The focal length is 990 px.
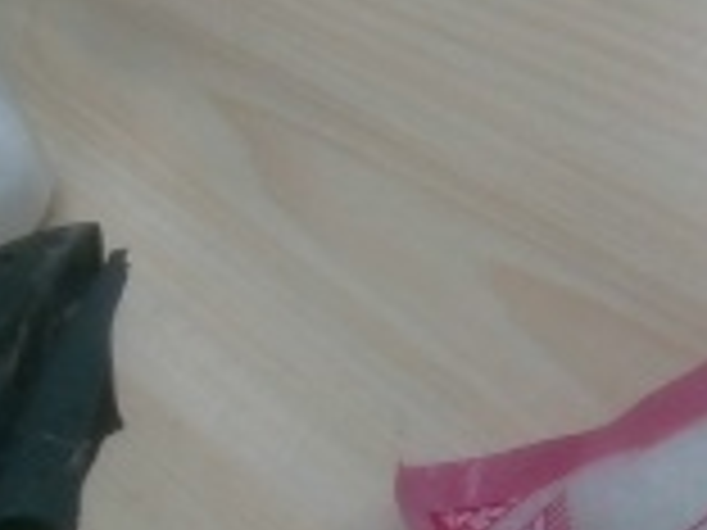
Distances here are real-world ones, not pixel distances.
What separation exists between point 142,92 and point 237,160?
3.7 centimetres

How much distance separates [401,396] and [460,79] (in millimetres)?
91

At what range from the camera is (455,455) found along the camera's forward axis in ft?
0.613

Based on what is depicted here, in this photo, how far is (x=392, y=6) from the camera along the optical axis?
10.45 inches

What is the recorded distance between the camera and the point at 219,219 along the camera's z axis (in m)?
0.225

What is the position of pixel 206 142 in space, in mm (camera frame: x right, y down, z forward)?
(-36, -30, 241)

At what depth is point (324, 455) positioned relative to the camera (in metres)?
0.189

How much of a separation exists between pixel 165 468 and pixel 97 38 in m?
0.132

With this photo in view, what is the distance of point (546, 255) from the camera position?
212mm

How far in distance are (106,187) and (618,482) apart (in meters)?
0.140

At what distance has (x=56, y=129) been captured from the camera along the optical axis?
0.814 feet

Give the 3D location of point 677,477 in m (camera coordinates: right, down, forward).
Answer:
(0.046, 0.030, 0.141)

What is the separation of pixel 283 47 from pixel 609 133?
88mm

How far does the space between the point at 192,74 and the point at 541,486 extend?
0.148 meters

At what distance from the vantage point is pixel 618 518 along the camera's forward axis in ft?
0.471

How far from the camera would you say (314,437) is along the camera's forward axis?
0.191m

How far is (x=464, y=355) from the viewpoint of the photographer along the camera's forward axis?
19.9 cm

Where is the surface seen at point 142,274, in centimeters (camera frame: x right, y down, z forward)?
(-4.6, 0.2, 21.8)
